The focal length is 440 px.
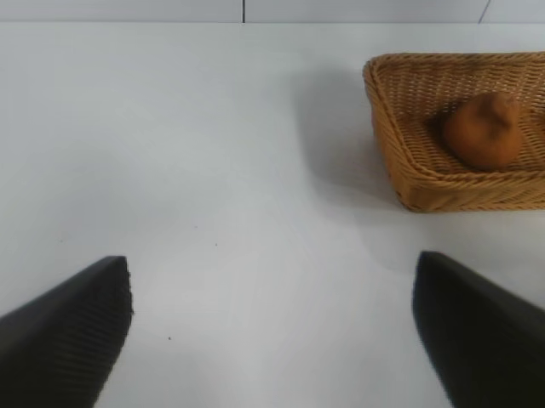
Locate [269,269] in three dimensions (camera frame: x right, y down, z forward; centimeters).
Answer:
(-0.8, 6.9, 39.5)

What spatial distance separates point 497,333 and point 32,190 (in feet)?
1.47

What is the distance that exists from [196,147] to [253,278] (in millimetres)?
173

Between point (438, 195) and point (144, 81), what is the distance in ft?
1.24

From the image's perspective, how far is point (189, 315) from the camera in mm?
362

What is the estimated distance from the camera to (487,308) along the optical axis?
0.290 ft

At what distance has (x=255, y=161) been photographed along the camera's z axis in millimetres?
479

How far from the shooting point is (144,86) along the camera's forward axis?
54.8 centimetres

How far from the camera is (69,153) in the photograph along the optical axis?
466mm

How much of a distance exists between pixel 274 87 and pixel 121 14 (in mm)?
263

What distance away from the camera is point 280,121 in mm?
525

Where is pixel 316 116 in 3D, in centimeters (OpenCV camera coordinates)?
(4.7, -9.3, 53.5)

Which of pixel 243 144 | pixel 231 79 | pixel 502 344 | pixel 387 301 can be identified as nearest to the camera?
pixel 502 344

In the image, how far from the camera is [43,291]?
367mm

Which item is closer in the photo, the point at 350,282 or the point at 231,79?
the point at 350,282

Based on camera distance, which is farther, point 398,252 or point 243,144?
point 243,144

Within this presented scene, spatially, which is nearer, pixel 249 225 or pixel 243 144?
pixel 249 225

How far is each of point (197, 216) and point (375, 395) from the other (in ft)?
0.72

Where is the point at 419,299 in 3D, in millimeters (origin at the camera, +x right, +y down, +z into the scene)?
(39, 29, 121)

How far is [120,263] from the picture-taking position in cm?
11.7

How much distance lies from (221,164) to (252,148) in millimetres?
42

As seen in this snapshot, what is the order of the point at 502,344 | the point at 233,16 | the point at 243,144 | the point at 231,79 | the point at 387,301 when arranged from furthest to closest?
the point at 233,16
the point at 231,79
the point at 243,144
the point at 387,301
the point at 502,344

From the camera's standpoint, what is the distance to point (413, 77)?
507 millimetres
